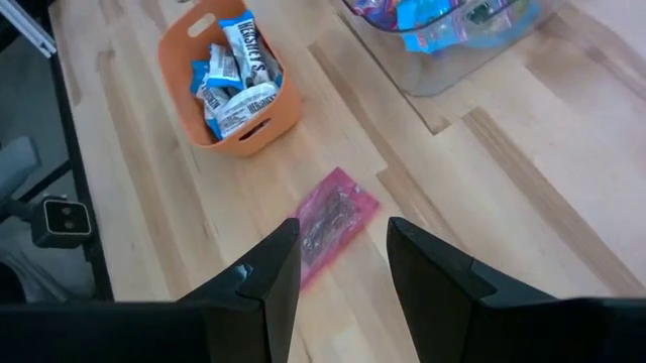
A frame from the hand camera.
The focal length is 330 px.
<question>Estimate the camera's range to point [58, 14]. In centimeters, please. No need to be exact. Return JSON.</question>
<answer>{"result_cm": 53}</answer>
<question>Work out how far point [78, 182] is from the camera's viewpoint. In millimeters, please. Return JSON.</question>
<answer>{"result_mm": 411}</answer>
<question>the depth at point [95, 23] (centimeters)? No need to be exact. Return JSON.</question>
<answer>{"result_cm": 48}</answer>
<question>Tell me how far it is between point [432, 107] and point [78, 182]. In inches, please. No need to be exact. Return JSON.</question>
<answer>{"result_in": 17}</answer>
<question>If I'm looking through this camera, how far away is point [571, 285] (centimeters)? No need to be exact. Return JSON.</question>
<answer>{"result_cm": 21}</answer>
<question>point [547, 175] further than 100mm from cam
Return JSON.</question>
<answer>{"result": true}</answer>
